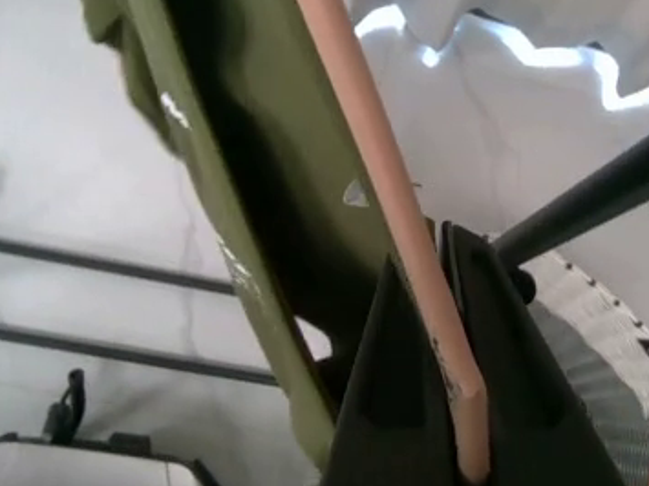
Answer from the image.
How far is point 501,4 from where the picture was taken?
1193 millimetres
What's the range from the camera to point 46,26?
1185 millimetres
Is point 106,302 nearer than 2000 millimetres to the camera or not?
yes
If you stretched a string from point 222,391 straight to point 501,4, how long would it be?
936 millimetres
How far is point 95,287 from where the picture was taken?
1074 millimetres
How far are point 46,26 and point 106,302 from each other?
547 millimetres
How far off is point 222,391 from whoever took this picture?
1048 millimetres
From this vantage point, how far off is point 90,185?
1120 millimetres
